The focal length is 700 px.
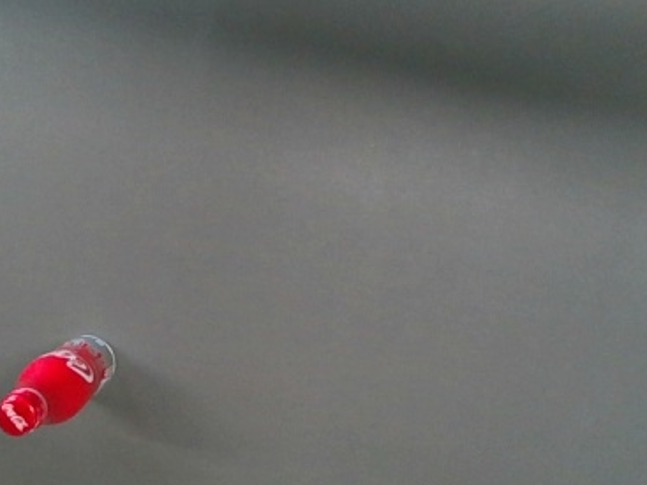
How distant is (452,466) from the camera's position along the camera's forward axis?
66.8 cm

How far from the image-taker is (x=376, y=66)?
637 millimetres

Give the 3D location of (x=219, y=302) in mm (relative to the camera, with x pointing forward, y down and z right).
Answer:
(637, 55, -96)

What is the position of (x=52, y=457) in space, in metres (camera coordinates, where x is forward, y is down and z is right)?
(0.635, 0.203, -0.256)

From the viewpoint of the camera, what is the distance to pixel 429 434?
0.661m

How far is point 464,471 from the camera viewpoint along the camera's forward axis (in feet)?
2.203

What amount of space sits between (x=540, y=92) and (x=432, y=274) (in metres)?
0.187

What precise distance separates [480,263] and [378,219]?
102mm

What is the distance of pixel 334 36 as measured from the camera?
63.0cm

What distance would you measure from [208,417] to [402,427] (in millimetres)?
181

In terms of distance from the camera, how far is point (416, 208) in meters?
0.648

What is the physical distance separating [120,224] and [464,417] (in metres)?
0.365

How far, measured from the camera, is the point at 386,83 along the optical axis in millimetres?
639

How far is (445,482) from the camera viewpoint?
68.3 cm

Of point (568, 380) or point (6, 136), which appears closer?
point (6, 136)

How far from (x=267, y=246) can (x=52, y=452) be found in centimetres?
28.2

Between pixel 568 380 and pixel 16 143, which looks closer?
pixel 16 143

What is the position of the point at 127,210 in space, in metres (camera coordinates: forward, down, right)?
(0.625, -0.029, -0.178)

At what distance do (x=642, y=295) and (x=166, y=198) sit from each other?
441mm

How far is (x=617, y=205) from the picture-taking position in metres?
0.662
